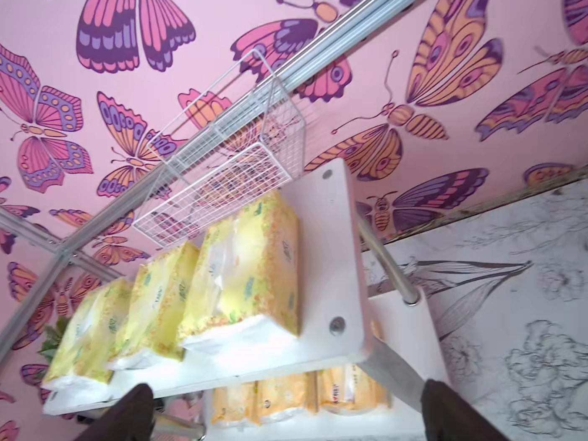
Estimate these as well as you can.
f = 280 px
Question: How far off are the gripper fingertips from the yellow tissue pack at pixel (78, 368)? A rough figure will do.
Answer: 34cm.

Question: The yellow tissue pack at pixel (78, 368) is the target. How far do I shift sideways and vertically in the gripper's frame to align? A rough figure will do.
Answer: 24cm to the left, 18cm down.

